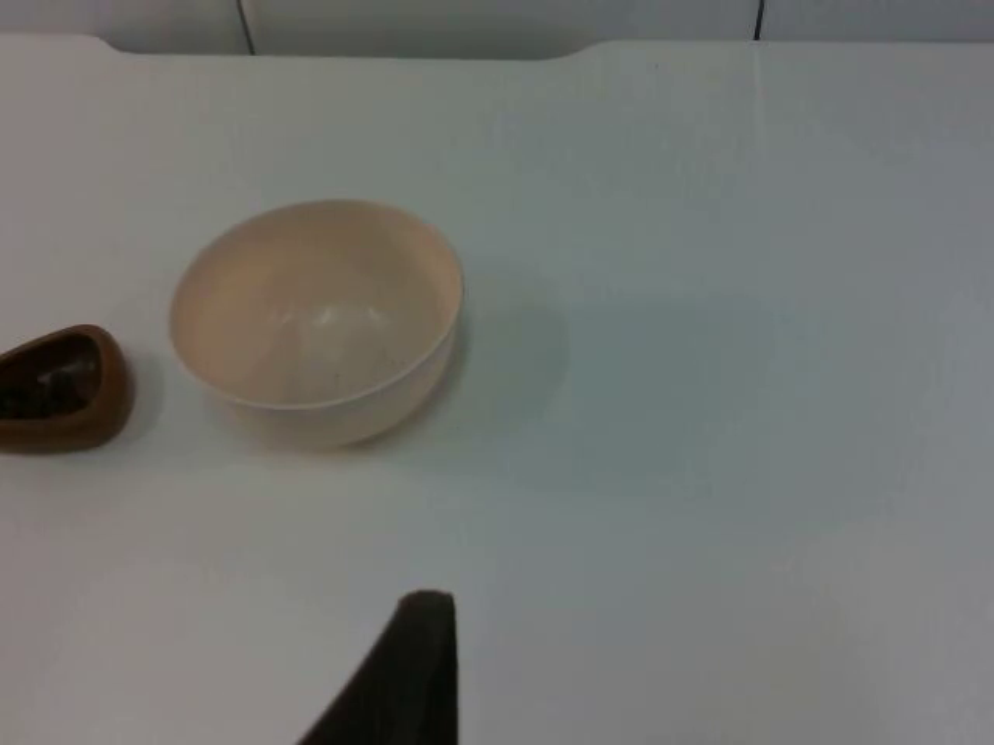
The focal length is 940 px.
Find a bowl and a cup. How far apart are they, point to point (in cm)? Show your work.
Bowl: pixel (319, 325), depth ~ 54.4 cm
Cup: pixel (61, 388), depth ~ 51.5 cm
Gap across the image ~ 13.8 cm
Depth gap = 54.4 - 51.5 = 2.9 cm
Straight-line distance = sqrt(gap across the image**2 + depth gap**2) = sqrt(13.8**2 + 2.9**2) = 14.1 cm
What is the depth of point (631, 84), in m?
0.689
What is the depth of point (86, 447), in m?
0.498
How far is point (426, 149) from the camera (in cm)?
65.2
